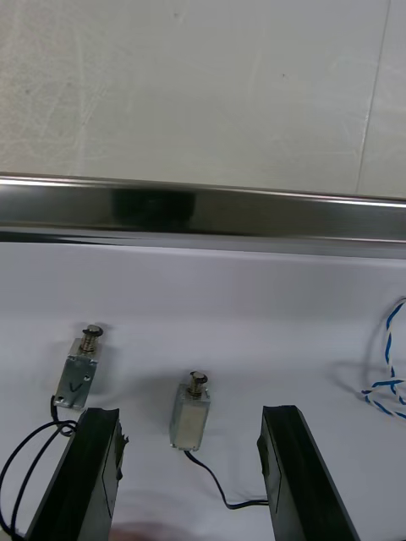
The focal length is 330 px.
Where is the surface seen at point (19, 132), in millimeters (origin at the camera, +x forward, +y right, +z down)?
(99, -53, -39)

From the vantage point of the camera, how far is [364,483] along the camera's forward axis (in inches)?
5.98

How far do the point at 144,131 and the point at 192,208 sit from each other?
3.9cm

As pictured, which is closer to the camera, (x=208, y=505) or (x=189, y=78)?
(x=189, y=78)

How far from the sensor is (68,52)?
9.5 cm

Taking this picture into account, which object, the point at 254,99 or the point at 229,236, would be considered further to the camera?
the point at 254,99

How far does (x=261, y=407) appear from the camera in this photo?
133 millimetres

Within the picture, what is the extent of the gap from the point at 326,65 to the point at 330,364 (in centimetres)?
10.8

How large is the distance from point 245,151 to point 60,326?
0.086 meters

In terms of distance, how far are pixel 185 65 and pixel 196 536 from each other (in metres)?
0.188

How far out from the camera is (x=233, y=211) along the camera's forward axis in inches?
3.23

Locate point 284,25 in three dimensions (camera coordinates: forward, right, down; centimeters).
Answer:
(10.0, 2.7, -7.2)

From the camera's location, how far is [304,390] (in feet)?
0.438

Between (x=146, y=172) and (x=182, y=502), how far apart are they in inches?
5.39

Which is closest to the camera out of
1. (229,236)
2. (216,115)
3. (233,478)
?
(229,236)

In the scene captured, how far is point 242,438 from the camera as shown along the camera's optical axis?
13.6 centimetres

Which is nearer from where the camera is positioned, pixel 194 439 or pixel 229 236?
pixel 229 236

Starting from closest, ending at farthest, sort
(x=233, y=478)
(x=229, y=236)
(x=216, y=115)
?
(x=229, y=236), (x=216, y=115), (x=233, y=478)

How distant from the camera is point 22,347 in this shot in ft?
0.372

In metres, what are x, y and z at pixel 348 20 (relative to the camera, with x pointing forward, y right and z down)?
(0.102, 0.048, -0.075)

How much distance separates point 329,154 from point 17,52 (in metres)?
0.101

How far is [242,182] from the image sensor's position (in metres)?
0.111

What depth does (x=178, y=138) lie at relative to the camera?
0.105 m
